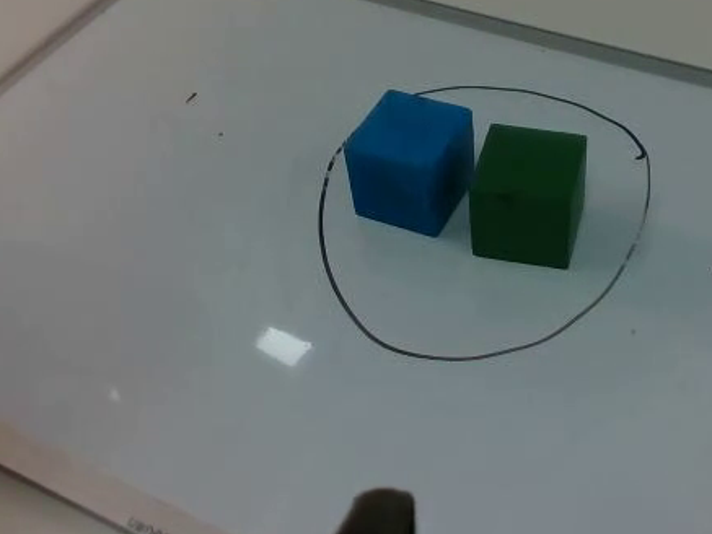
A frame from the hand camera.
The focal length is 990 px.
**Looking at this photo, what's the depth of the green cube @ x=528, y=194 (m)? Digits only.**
0.468

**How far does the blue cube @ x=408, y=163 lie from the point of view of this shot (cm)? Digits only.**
48.7

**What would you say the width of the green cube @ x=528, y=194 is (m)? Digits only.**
0.054

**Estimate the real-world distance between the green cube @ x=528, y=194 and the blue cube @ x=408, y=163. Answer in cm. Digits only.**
6.3

